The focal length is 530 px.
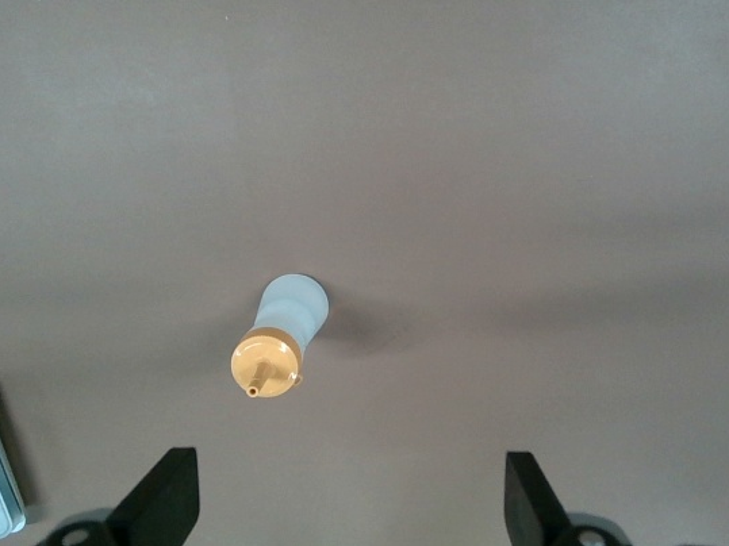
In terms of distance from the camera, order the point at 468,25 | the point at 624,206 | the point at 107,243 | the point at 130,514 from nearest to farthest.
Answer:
the point at 130,514, the point at 468,25, the point at 624,206, the point at 107,243

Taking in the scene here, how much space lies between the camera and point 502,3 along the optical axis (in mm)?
479

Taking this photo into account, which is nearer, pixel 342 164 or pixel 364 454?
pixel 342 164

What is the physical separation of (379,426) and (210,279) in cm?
25.1

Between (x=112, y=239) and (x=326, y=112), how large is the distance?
26.3 centimetres

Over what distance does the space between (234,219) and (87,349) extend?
23.0cm

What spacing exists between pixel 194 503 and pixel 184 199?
0.440 m

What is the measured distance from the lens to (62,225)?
0.561 meters

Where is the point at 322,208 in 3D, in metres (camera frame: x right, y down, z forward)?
(-0.042, -0.066, 0.539)

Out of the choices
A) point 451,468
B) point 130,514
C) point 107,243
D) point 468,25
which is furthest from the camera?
point 451,468

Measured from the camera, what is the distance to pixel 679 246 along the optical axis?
20.73 inches

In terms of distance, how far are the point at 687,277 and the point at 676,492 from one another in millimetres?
268

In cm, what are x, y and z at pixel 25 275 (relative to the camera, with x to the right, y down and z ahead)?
(-36.5, 0.2, 57.8)

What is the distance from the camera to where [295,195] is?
1.762 feet

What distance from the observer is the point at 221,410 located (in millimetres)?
607

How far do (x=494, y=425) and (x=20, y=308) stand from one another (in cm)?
54.2

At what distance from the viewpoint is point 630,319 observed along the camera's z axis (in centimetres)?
55.0

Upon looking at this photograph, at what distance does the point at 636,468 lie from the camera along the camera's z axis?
0.596 m

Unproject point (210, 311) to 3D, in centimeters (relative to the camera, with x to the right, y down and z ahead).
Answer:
(-16.6, 4.2, 57.5)

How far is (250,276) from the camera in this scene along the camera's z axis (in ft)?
1.845

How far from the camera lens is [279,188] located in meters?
0.536

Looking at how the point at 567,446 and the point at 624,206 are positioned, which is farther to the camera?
the point at 567,446

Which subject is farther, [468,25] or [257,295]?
[257,295]
